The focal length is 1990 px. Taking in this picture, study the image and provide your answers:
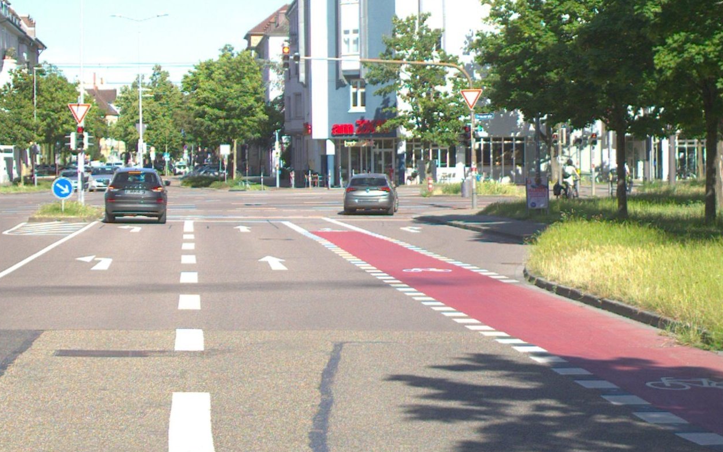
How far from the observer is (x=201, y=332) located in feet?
61.7

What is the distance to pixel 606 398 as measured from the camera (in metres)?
13.6

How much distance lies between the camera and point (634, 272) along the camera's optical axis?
23.8 metres

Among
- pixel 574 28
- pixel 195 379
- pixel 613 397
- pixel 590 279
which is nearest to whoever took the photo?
pixel 613 397

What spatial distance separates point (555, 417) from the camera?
12559 mm

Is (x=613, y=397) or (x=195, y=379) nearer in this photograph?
(x=613, y=397)

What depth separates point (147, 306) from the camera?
2247 cm

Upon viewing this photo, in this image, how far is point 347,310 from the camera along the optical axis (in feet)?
73.3

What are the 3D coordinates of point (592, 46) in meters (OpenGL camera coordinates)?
(5.22, 4.02, -44.90)

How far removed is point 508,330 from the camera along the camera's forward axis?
64.6 feet

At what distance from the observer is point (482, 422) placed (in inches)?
488

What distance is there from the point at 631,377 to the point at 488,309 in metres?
7.75

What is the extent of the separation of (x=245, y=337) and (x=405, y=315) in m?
3.94

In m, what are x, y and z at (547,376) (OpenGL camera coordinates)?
(1.41, -1.13, -15.07)

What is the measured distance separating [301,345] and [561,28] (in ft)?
117

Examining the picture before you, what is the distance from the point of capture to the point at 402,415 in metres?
12.6

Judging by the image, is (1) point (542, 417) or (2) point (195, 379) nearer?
(1) point (542, 417)

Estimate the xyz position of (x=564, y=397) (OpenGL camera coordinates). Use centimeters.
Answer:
(141, -118, -1376)

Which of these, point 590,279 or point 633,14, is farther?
point 633,14

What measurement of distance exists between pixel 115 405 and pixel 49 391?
0.85 metres

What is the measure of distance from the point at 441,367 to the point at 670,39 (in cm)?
2774

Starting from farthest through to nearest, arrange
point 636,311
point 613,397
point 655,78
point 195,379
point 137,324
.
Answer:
point 655,78 → point 636,311 → point 137,324 → point 195,379 → point 613,397

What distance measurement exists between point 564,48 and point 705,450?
39907 millimetres
